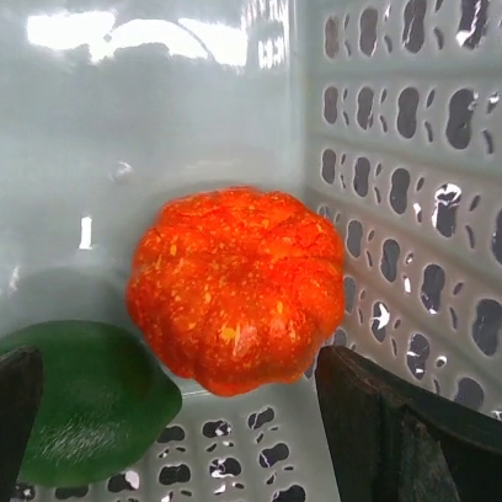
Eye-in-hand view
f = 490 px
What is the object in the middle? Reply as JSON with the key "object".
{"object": "small orange-red pumpkin"}
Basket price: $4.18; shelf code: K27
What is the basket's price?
$4.18
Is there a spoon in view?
No, there is no spoon in view.
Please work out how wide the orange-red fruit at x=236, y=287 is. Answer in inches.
3.1
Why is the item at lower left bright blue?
It isn't blue; it's dark green.
